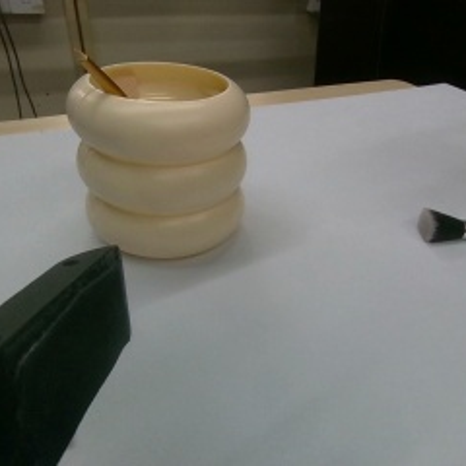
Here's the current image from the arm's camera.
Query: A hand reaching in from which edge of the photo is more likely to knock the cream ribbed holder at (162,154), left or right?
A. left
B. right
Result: A. left
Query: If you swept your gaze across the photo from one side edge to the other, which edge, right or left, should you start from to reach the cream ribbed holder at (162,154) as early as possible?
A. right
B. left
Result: B. left
